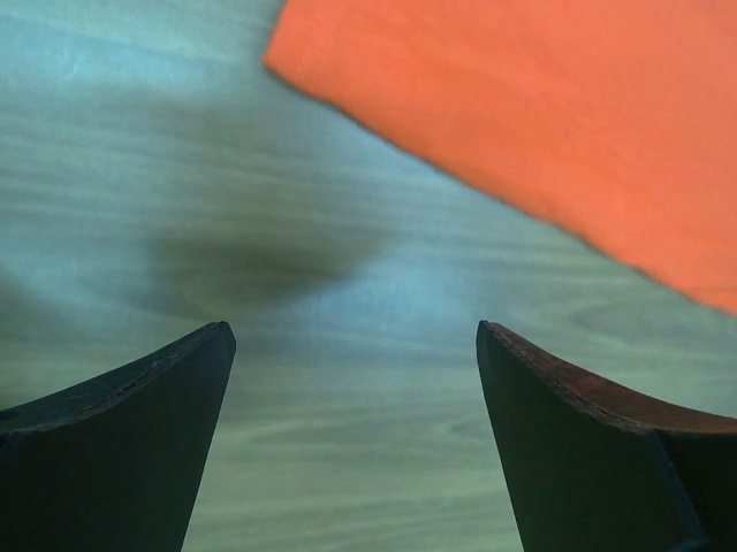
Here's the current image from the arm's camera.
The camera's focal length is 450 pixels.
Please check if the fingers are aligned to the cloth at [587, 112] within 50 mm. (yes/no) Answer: No.
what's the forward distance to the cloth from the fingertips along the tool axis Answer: 95 mm.
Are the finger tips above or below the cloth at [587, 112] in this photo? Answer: Below.
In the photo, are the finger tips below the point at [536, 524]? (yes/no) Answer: No.
